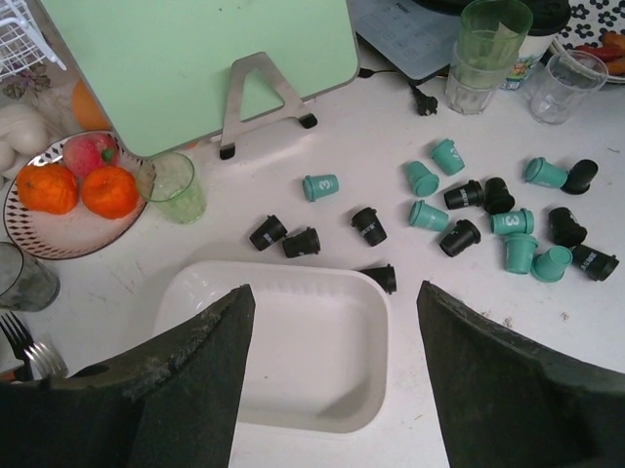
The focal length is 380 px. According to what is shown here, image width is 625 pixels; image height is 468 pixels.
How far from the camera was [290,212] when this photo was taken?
1.703 feet

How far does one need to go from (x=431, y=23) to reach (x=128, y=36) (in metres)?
0.438

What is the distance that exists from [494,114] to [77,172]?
59.9cm

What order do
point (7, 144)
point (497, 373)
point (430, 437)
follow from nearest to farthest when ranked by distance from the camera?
point (497, 373) < point (430, 437) < point (7, 144)

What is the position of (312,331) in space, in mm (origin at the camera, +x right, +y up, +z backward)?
(0, -112, -449)

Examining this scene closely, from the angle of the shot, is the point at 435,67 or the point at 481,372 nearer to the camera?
the point at 481,372

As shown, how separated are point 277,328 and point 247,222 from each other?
14.9cm

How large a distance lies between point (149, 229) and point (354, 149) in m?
0.308

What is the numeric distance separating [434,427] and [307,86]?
45.2cm

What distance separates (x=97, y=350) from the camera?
0.455 metres

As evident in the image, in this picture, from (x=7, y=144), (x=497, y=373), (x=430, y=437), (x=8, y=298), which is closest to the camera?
(x=497, y=373)

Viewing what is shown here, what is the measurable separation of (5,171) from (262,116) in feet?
1.172

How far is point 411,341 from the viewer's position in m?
0.437

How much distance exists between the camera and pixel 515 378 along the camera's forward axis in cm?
7.6

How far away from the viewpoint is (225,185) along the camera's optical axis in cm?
54.4

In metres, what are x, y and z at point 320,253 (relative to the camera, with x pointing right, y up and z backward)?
(0.010, -0.023, -0.491)

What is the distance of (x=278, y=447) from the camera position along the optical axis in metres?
0.399

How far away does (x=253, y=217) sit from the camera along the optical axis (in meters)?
0.519

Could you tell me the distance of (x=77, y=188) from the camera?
1.700ft

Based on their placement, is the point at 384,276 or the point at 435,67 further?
the point at 435,67

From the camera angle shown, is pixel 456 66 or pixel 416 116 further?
pixel 416 116

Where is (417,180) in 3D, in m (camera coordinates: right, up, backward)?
(0.136, 0.071, -0.496)

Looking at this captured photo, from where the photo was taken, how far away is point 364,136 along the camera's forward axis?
566 mm
